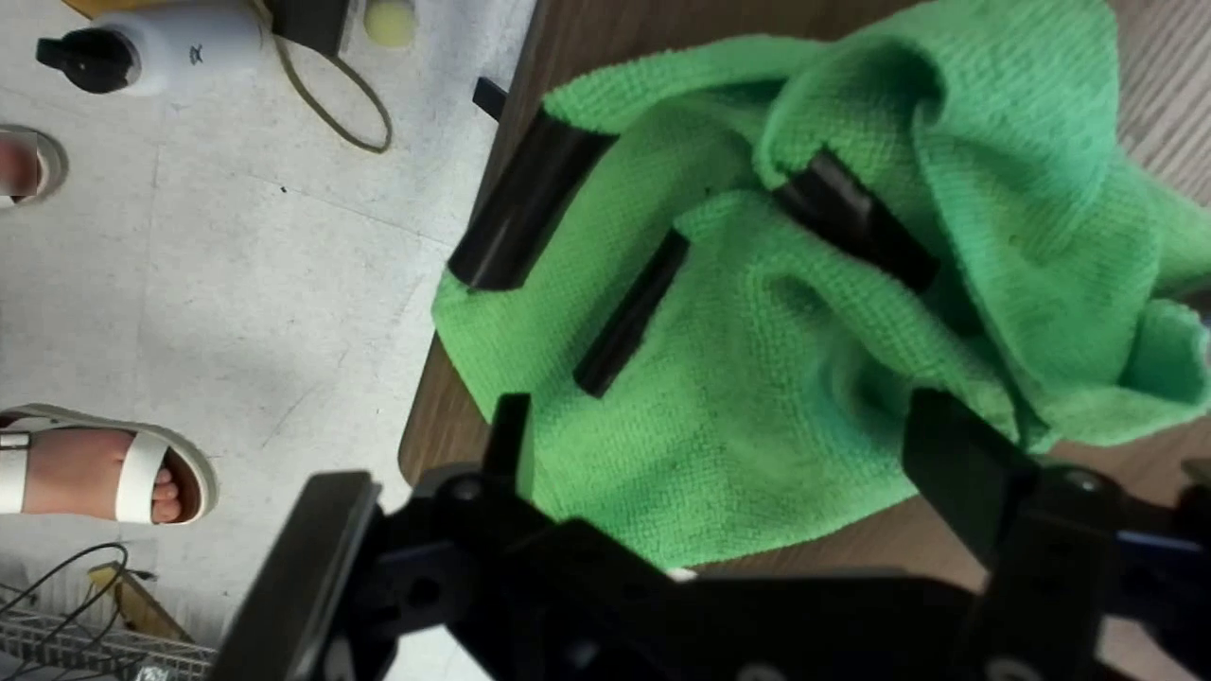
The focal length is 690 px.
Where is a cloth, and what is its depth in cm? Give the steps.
Position in the image: (747, 351)
Opposite edges: (463, 379), (1142, 169)
Apparent span = √((1142 − 463)² + (379 − 169)²) = 711 px
Actual span ≈ 16.7 cm
Depth = focal length × actual span ÷ apparent span = 690 × 16.7 ÷ 711 = 16.2 cm
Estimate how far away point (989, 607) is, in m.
0.079
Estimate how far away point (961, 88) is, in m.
0.112
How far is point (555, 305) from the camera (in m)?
0.180
